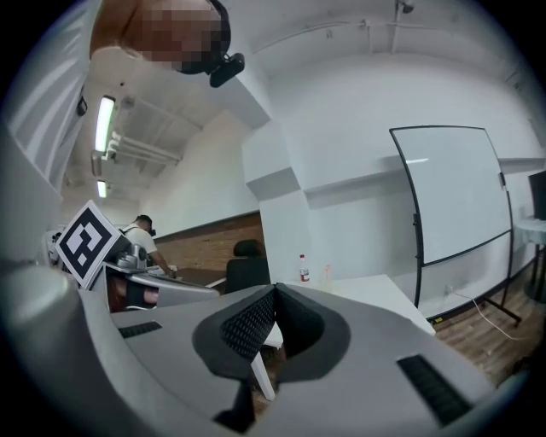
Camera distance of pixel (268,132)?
910 mm
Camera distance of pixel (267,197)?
1045 mm
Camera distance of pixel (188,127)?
1530 mm
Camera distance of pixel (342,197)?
965 mm
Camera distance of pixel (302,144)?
972 mm
